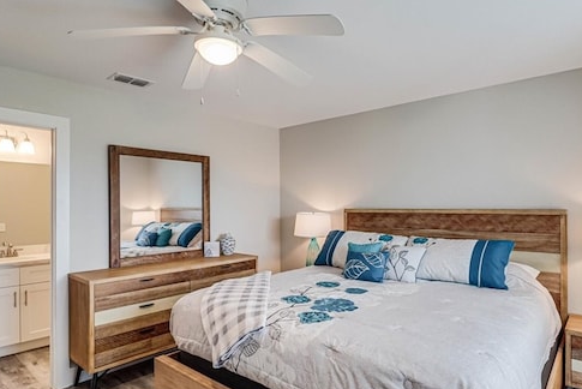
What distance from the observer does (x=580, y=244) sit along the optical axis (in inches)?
101

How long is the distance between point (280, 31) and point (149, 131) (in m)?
2.22

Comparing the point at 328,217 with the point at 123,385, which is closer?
the point at 123,385

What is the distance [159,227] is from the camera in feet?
11.8

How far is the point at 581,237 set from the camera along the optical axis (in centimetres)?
256

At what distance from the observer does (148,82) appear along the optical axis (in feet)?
10.4

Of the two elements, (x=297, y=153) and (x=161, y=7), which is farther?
(x=297, y=153)

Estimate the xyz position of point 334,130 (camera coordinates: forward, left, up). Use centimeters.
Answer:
(424, -51, 72)

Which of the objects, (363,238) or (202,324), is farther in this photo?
(363,238)

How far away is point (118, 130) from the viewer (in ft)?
11.1

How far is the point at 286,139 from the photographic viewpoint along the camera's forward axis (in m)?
4.75

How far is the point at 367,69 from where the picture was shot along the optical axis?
2762mm

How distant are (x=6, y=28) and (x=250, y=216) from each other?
8.91 ft

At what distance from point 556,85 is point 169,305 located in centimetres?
352

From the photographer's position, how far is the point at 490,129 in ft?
10.0

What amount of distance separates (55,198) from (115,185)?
0.45m

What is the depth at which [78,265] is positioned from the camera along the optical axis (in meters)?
3.08

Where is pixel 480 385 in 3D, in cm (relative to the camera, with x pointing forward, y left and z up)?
(117, -64, -65)

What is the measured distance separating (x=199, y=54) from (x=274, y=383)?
67.2 inches

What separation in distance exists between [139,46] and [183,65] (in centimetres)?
37

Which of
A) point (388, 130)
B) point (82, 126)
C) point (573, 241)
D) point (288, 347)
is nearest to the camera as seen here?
point (288, 347)

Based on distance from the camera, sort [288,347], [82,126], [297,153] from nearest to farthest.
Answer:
[288,347] < [82,126] < [297,153]

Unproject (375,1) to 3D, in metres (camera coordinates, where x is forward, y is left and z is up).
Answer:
(1.87, -0.42, 0.95)
